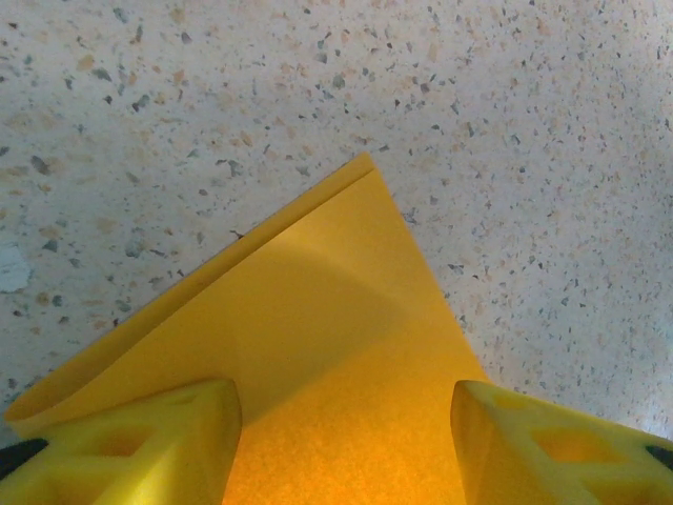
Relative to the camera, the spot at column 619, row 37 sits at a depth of 6.7 inches.
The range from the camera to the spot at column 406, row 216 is 4.6 inches.
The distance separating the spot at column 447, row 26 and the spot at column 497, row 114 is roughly 1.3 inches.
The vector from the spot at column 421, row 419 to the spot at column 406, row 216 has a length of 2.4 inches.
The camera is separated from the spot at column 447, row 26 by 4.9 inches.
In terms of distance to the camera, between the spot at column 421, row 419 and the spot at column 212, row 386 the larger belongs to the spot at column 421, row 419.
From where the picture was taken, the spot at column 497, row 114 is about 5.3 inches away.
